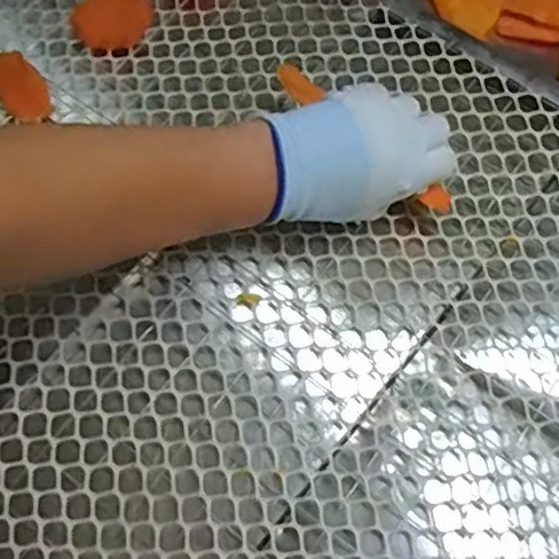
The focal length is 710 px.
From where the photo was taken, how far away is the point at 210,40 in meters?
0.565

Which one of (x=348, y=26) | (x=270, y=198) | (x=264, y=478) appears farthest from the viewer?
(x=348, y=26)

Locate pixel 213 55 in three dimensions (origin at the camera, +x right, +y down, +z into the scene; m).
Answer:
(-0.050, -0.175, 0.559)

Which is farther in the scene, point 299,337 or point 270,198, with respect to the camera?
point 299,337

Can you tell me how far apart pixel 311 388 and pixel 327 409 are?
1.7 cm

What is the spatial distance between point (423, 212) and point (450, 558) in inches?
8.97

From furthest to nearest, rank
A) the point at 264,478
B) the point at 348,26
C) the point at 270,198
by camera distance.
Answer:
1. the point at 348,26
2. the point at 264,478
3. the point at 270,198

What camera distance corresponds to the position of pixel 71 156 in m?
0.326

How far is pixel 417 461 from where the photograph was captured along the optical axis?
1.454 feet

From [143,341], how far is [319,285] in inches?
4.80

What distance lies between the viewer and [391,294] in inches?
19.01

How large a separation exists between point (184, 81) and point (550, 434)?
0.368 meters

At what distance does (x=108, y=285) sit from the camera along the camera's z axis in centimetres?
49.2

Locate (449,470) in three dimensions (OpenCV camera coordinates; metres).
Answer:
(0.107, 0.119, 0.439)

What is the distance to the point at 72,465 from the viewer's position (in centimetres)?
45.4

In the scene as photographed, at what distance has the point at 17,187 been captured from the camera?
0.312m

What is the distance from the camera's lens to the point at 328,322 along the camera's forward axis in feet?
1.578

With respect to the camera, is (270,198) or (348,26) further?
(348,26)

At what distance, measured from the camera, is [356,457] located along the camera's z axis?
17.51 inches

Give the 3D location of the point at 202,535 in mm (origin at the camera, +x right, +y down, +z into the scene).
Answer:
(-44, 151, 433)

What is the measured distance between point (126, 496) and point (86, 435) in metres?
0.046

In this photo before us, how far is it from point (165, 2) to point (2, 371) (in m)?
0.314
